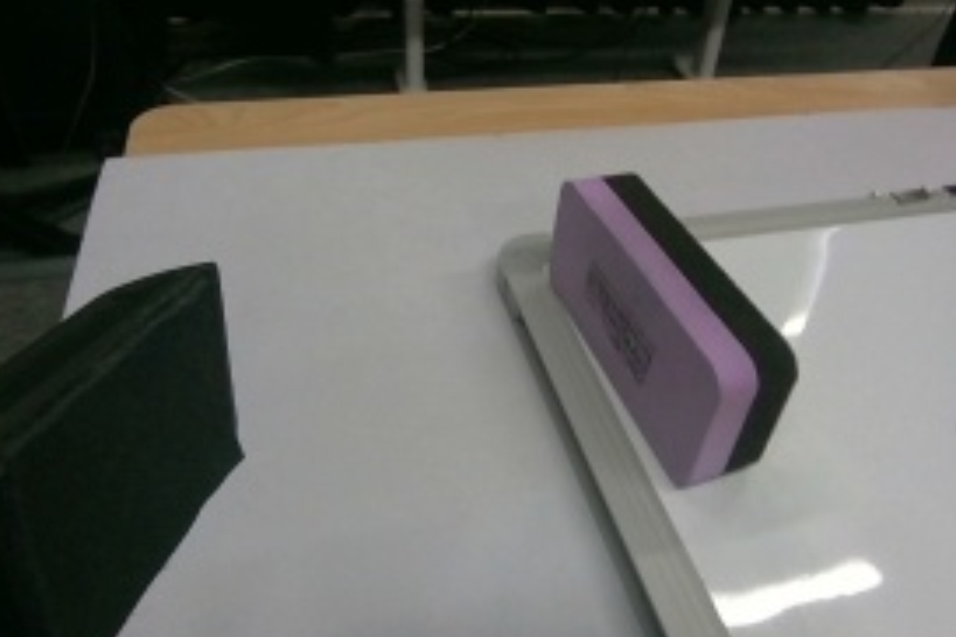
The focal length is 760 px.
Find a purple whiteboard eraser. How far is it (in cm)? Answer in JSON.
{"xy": [691, 355], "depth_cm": 21.5}
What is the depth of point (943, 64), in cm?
152.8
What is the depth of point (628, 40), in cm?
225.0
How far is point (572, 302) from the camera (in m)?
0.286
